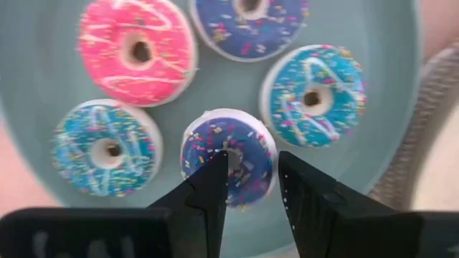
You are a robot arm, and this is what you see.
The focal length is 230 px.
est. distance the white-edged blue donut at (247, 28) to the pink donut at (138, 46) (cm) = 4.8
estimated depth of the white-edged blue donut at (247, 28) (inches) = 3.6
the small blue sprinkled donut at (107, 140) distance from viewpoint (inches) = 4.2
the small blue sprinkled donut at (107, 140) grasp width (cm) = 4.7
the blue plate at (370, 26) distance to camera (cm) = 11.0
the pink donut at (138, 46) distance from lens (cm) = 10.0
